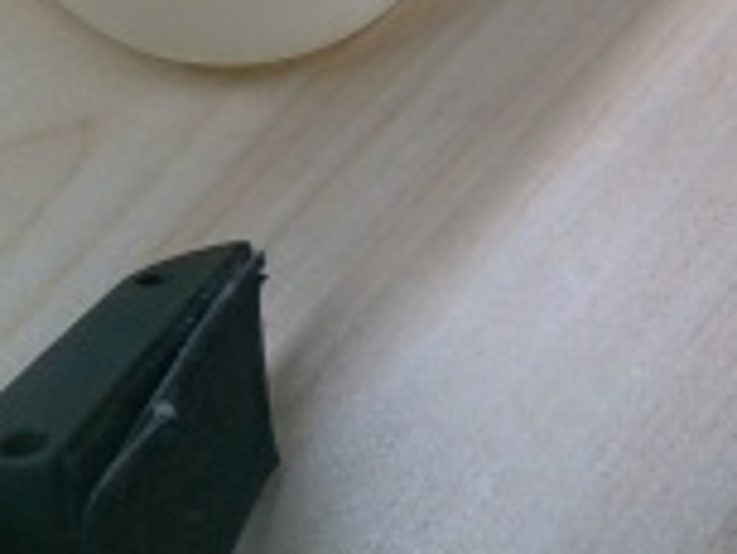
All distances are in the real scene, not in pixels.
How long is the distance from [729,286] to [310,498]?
0.161ft

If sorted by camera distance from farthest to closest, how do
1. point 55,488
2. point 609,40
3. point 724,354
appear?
1. point 609,40
2. point 724,354
3. point 55,488

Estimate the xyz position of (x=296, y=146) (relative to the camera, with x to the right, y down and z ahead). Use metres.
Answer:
(-0.008, -0.015, 0.125)

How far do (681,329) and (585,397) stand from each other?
0.013m

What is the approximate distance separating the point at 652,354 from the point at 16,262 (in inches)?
2.76

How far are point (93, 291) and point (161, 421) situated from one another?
0.049 meters

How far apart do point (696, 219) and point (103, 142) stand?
70 mm

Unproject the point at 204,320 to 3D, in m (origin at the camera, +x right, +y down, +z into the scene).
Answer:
(-0.012, 0.003, 0.082)

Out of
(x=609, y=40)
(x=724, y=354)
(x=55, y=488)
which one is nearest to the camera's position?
(x=55, y=488)

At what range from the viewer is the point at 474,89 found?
0.412ft

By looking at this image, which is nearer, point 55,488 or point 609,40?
point 55,488

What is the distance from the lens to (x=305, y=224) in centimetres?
12.0

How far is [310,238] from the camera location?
0.119 meters

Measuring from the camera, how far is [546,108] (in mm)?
123

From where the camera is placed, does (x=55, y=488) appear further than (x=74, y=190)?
No

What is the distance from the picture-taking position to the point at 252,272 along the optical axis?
0.300ft

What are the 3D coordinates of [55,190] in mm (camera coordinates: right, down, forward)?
(-35, -10, 127)

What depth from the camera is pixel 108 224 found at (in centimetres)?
12.3

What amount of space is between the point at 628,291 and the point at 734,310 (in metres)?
0.012

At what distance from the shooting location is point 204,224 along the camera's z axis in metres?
0.122

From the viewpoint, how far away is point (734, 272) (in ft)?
0.361

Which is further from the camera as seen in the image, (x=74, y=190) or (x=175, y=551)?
(x=74, y=190)

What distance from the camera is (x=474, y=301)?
4.44 inches
